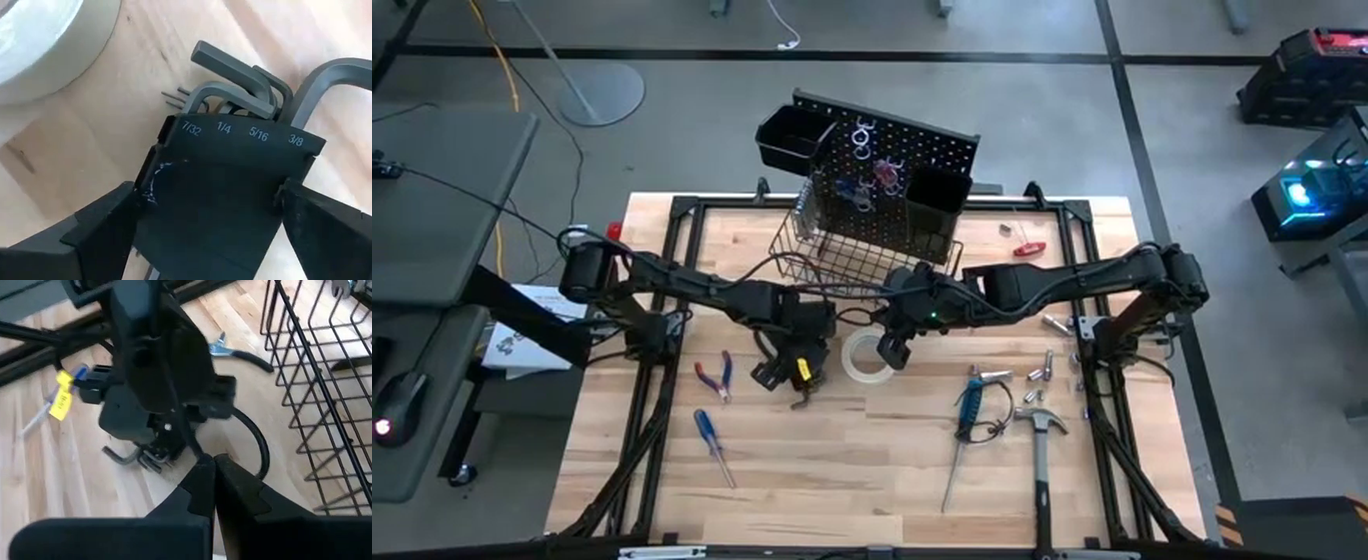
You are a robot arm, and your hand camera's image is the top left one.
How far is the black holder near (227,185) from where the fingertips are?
roughly 1.5 centimetres
